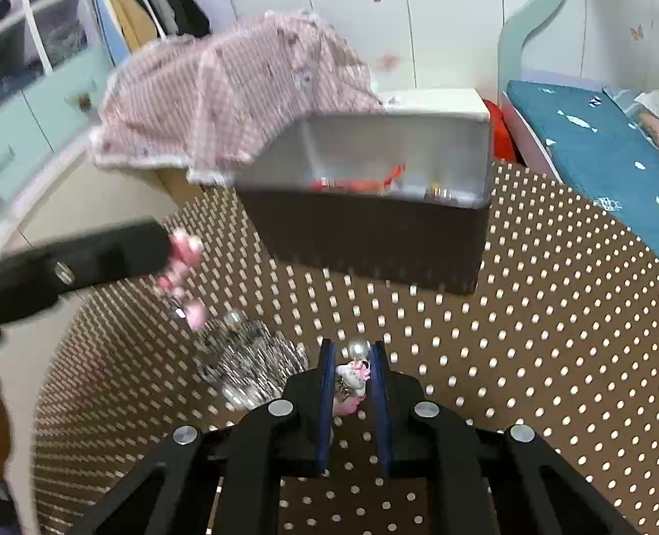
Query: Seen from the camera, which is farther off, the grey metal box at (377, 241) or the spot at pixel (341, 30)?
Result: The spot at pixel (341, 30) is further.
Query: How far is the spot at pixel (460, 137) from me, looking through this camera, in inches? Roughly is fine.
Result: Estimated at 7in.
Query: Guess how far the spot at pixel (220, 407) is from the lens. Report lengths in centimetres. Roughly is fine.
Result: I'd say 16cm.
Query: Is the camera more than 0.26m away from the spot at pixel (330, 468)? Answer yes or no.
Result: No.
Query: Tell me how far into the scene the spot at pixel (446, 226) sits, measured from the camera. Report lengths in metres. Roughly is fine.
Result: 0.13m, roughly.
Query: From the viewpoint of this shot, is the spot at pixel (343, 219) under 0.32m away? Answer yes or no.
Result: Yes.
